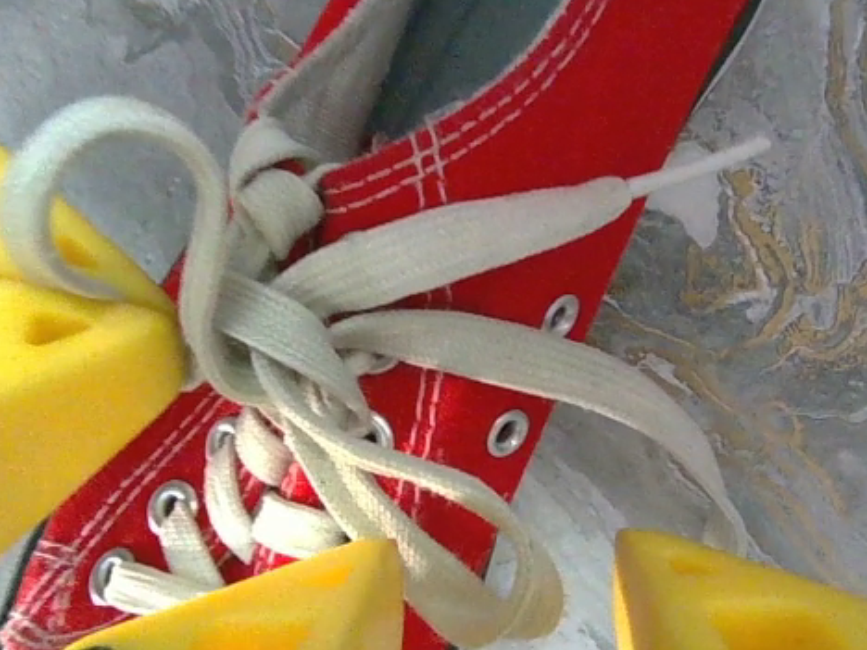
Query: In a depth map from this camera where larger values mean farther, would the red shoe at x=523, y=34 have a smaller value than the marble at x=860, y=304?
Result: yes
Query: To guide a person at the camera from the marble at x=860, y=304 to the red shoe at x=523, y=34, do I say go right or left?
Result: left
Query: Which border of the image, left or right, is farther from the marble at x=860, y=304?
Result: left
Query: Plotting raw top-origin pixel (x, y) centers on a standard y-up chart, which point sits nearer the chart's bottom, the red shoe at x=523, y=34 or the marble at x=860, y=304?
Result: the red shoe
